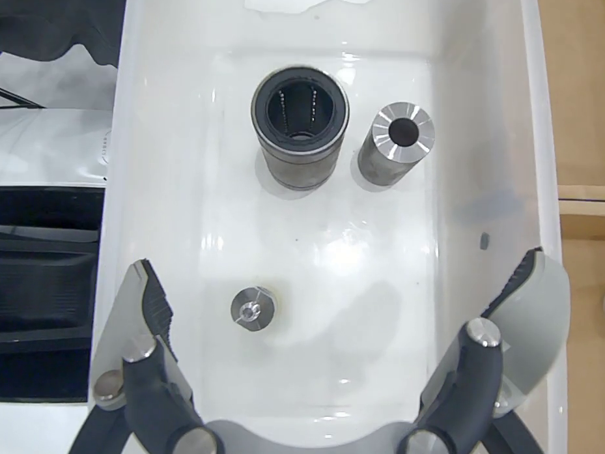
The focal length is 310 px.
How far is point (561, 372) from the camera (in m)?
0.127
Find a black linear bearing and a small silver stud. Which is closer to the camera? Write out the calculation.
Black linear bearing: pixel (300, 127), depth ≈ 21.6 cm
Small silver stud: pixel (253, 309), depth ≈ 16.7 cm
Comparison: 16.7 < 21.6
Closer: small silver stud
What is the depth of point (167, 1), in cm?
15.9
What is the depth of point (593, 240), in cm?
23.2
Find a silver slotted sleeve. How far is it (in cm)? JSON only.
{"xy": [396, 144], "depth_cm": 19.2}
